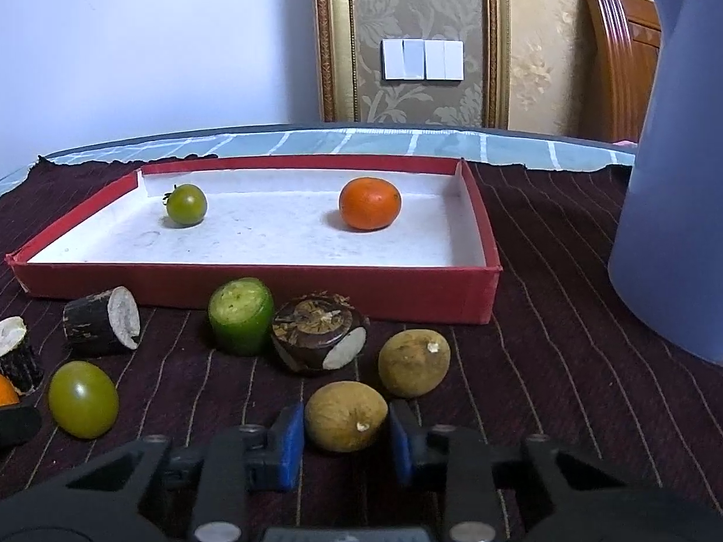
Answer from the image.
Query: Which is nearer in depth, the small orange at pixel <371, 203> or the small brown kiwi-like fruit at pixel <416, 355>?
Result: The small brown kiwi-like fruit
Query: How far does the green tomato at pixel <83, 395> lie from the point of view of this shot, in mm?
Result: Approximately 156 millimeters
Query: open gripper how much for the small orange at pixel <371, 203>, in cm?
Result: Approximately 4.4 centimeters
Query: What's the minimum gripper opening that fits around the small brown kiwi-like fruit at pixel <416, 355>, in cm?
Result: Approximately 3.0 centimeters
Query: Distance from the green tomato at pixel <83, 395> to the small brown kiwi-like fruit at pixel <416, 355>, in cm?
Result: Approximately 14.1 centimeters
